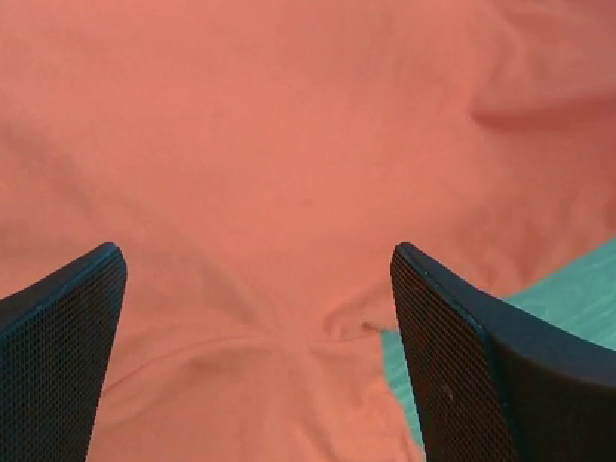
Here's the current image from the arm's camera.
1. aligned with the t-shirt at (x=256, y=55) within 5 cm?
No.
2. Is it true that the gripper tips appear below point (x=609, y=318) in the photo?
No.
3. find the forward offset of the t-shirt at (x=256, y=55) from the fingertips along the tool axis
Around 17.2 cm forward.
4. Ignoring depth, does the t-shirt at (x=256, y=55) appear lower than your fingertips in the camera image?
No.
